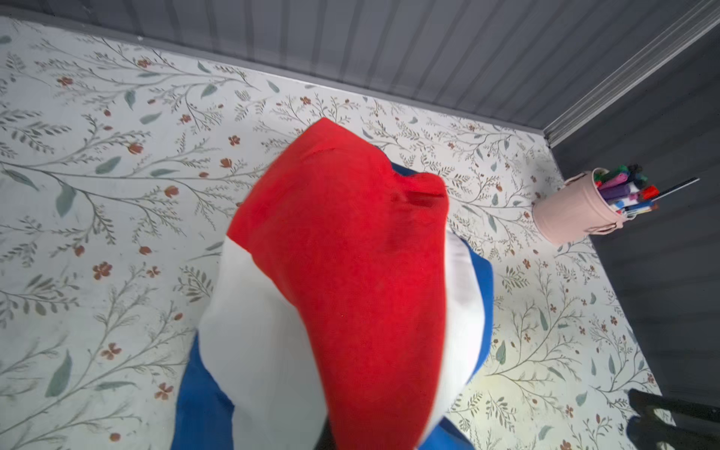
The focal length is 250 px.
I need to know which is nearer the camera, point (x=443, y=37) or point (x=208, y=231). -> point (x=208, y=231)
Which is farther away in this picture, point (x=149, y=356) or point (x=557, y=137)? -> point (x=557, y=137)
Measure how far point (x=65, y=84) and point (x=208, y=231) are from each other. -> 26.9 centimetres
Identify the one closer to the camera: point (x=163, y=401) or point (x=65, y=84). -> point (x=163, y=401)
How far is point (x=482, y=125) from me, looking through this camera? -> 58.8 centimetres
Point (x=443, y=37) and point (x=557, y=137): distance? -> 45.2 centimetres
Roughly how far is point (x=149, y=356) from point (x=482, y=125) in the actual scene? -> 68.8 centimetres
